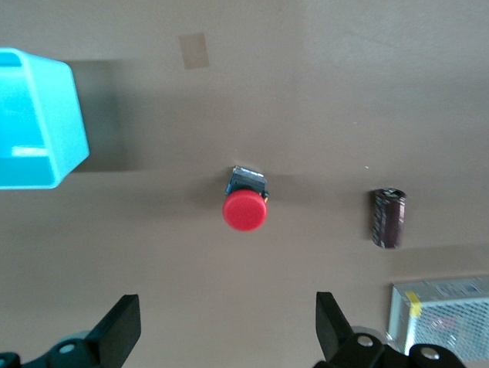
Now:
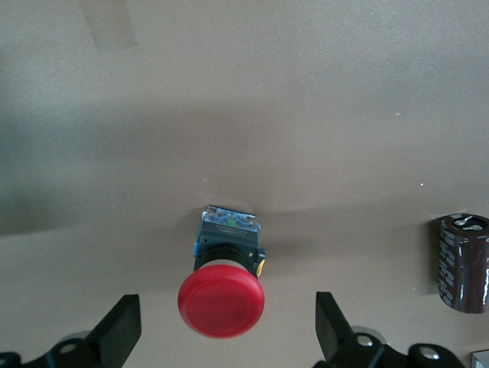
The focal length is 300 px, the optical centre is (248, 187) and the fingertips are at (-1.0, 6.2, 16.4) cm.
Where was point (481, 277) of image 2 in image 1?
[394, 225]
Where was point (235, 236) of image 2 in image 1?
[252, 183]
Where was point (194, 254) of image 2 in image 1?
[227, 191]
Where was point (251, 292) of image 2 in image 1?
[261, 206]
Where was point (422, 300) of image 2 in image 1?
[361, 242]
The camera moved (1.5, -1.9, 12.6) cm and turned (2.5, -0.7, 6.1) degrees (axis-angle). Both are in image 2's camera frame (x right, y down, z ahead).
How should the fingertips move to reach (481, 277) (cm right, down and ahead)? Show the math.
Same point in image 1: (394, 225)
Lens distortion: small
Corrected for the turn = (394, 225) rotated by (-2.5, 0.7, -6.1) degrees = (403, 222)
Shift in x = 403 - 481 = -78 px
Pixels from centre = 403 - 248 = 155 px
Depth = (focal length * move right - pixels from centre * move ahead) / shift = (300 * 1.5 - 155 * 12.6) / (-78) = (450 - 1953) / (-78) = -1503 / (-78) = 19.3 cm
Right of the camera: about 15.2 cm
Down from the camera: about 5.9 cm
From the fingertips = (right, down, depth) - fingertips = (15.2, 5.9, 19.3) - (-1.0, 6.2, 16.4) = (16.2, -0.3, 2.9) cm
If I closed now, would that point be between the fingertips? no
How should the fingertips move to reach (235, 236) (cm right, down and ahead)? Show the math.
Same point in image 1: (252, 183)
Lens distortion: small
Corrected for the turn = (252, 183) rotated by (-2.5, 0.7, -6.1) degrees = (256, 195)
Shift in y = 195 - 236 = -41 px
Pixels from centre = 195 - 187 = 8 px
Depth = (focal length * move down - pixels from centre * move ahead) / shift = (300 * (-1.9) - 8 * 12.6) / (-41) = (-570 - 100.8) / (-41) = -670.8 / (-41) = 16.4 cm
Right of the camera = (x - centre x) * depth / focal length = (235 - 248) * 16.4 / 300 = -0.7 cm
Down from the camera = (y - centre y) * depth / focal length = (236 - 187) * 16.4 / 300 = 2.7 cm
From the fingertips = (right, down, depth) - fingertips = (-0.7, 2.7, 16.4) - (-1.0, 6.2, 16.4) = (0.3, -3.5, 0.0) cm
If I closed now, would that point be between the fingertips? no
